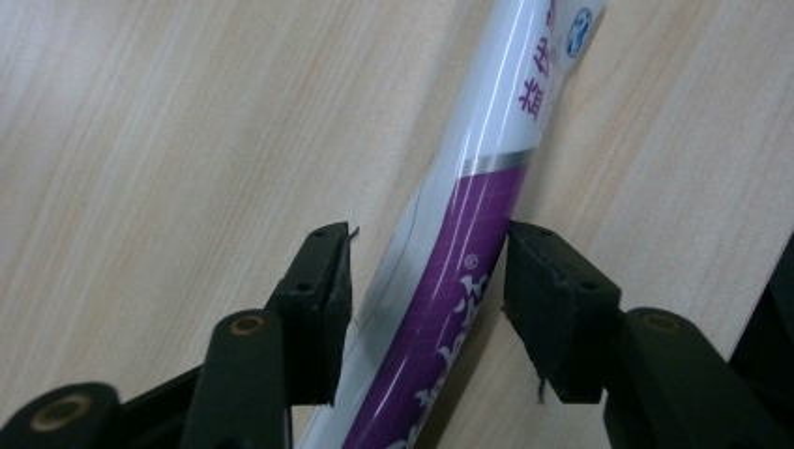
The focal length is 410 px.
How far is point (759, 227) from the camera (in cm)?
11.2
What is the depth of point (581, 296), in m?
0.067
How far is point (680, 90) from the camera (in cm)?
11.8
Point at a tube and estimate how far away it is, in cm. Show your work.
Pixel: (459, 232)
Edges: (405, 213), (499, 255)
Size in pixels = √((499 - 405)² + (255 - 213)²) = 103 px
Real size ≈ 2.4 cm
Depth = focal length × real size / size in pixels = 410 × 2.4 / 103 = 9.6 cm
